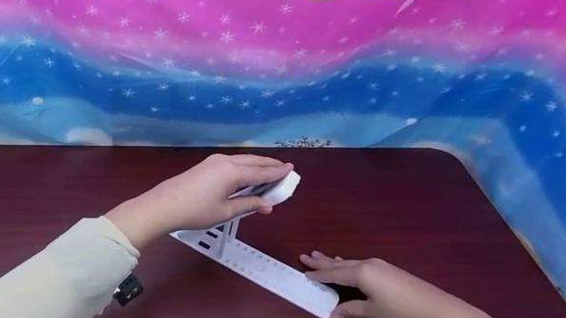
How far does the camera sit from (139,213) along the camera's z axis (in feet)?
1.345

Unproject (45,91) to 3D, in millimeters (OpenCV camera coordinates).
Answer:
(-356, -112, 612)

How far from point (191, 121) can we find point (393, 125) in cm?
34.7

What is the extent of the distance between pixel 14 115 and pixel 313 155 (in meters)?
0.537

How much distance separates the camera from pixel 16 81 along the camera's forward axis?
575mm

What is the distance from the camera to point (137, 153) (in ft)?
2.509

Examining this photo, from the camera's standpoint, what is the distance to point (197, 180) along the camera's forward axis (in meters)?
0.437

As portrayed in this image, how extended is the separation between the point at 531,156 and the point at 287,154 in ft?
1.154

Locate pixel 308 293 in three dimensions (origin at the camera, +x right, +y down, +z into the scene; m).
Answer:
(0.028, 0.190, 0.621)

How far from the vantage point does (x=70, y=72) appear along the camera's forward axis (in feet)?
1.936

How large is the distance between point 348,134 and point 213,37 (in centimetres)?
37.0

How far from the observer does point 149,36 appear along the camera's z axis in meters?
0.538

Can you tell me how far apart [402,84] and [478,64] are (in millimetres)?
101

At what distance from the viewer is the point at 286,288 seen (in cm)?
61.8

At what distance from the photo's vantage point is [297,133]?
0.814 meters

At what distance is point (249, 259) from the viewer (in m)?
0.634

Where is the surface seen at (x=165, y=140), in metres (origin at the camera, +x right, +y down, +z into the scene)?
(-0.200, -0.034, 0.752)

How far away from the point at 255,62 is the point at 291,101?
0.124 metres
